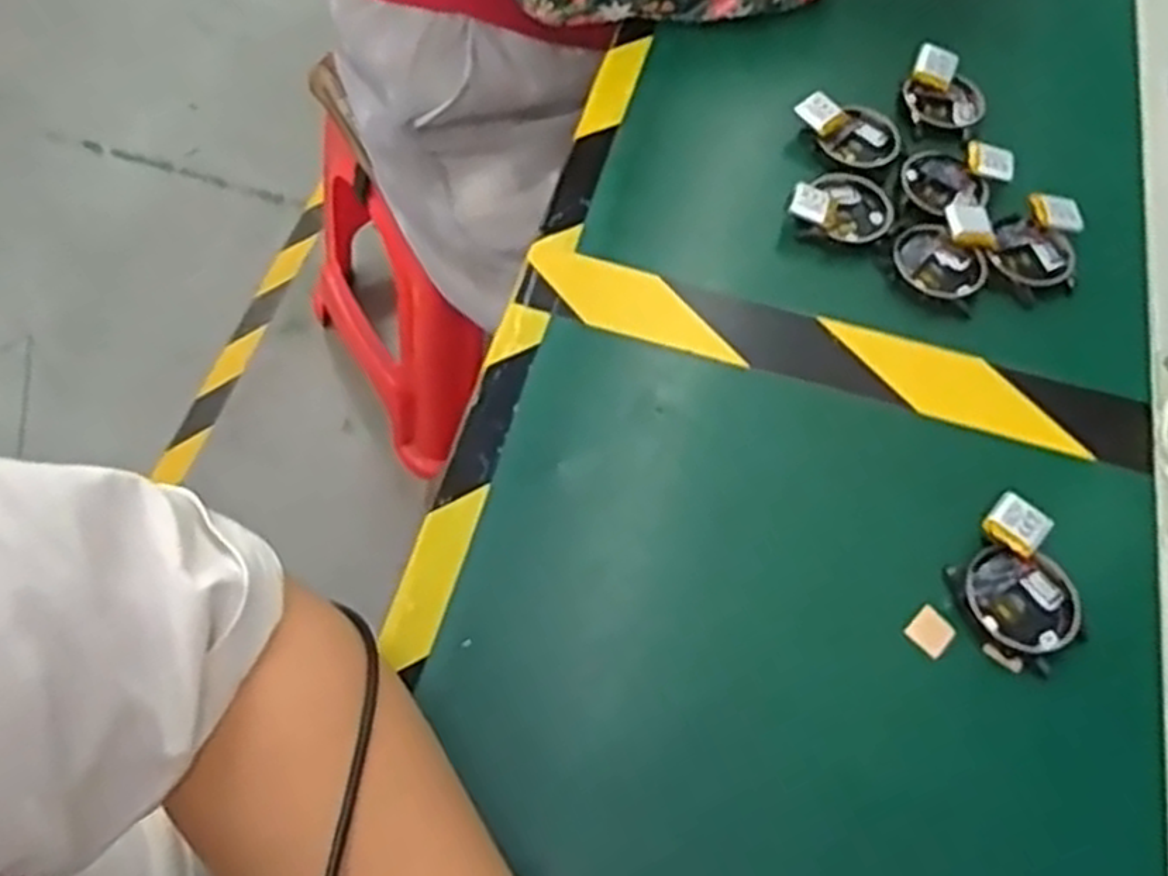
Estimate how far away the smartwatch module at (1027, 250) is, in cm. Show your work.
Edge pixels: (989, 256), (1076, 256)
True span ≈ 4.4 cm
Span in pixels = 1076 - 989 = 87 px
Focal length ≈ 1000 px
Distance = focal length × true span / span in pixels = 1000 × 4.4 / 87 = 50.6 cm
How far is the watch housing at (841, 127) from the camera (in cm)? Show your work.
Edge pixels: (793, 111), (901, 150)
True span ≈ 6.2 cm
Span in pixels = √((901 - 793)² + (150 - 111)²) = 115 px
Distance = focal length × true span / span in pixels = 1000 × 6.2 / 115 = 53.9 cm
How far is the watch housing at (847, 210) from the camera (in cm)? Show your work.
Edge pixels: (787, 209), (894, 209)
True span ≈ 5.4 cm
Span in pixels = 894 - 787 = 107 px
Distance = focal length × true span / span in pixels = 1000 × 5.4 / 107 = 50.5 cm
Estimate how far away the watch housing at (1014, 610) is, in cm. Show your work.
Edge pixels: (976, 549), (1050, 666)
True span ≈ 5.7 cm
Span in pixels = √((1050 - 976)² + (666 - 549)²) = 138 px
Distance = focal length × true span / span in pixels = 1000 × 5.7 / 138 = 41.3 cm
